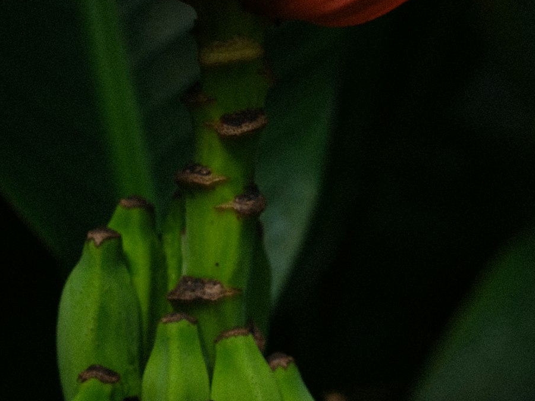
Q: In this image, is the green stem at (223, 178) narrower than 40 mm?
A: Yes
Q: the depth at the green stem at (223, 178)? Answer in a sentence.
A: The camera sees the green stem at (223, 178) at a depth of 454 mm.
